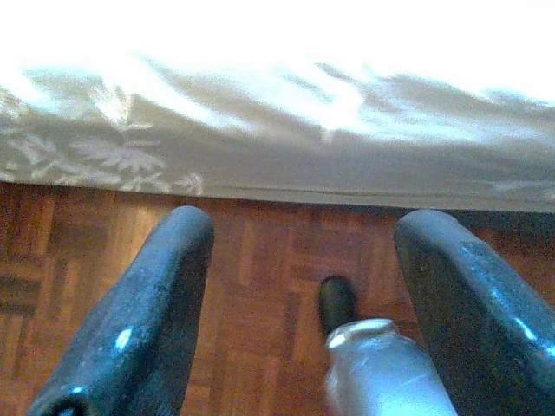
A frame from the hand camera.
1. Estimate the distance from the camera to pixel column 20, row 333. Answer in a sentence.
It's about 74.6 centimetres away.
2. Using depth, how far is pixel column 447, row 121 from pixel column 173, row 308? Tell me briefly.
Around 27.8 centimetres, point to point.
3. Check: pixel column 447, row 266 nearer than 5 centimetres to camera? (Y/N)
N
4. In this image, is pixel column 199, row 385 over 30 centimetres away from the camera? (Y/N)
Y
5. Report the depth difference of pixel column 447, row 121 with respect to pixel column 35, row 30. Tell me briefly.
Close to -5.3 centimetres.
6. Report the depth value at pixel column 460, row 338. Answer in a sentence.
The depth is 7.1 centimetres.
